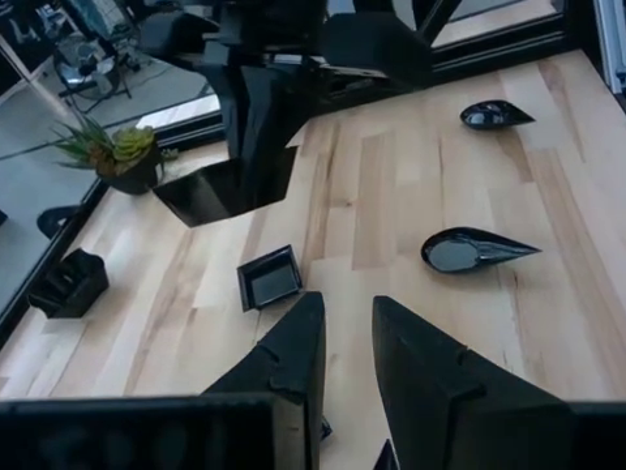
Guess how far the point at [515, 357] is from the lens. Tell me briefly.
Relative to the camera, the point at [515, 357] sits at a depth of 11.7in.
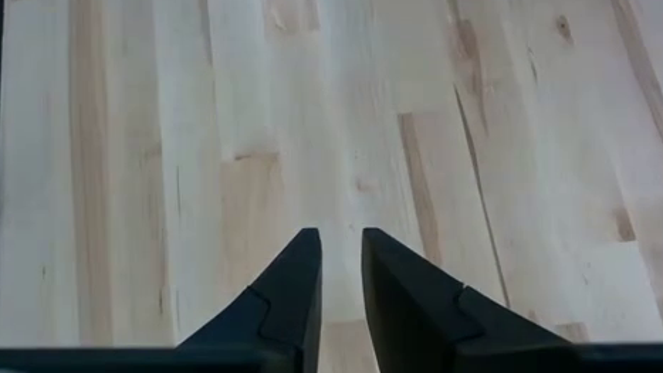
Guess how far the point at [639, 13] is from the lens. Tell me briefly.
Relative to the camera, the point at [639, 13] sits at a depth of 13.0in.
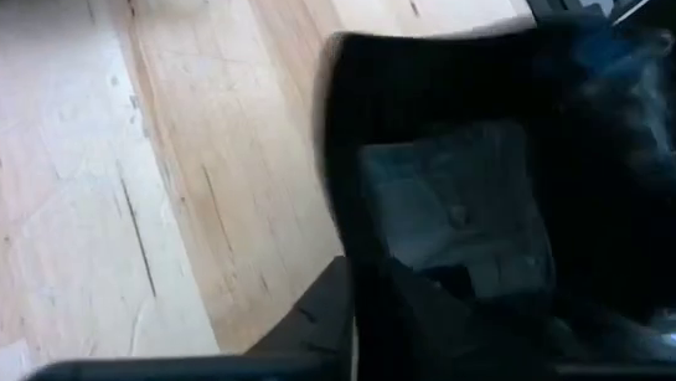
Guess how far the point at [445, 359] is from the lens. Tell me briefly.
Relative to the camera, the point at [445, 359] sits at a depth of 2.4in.
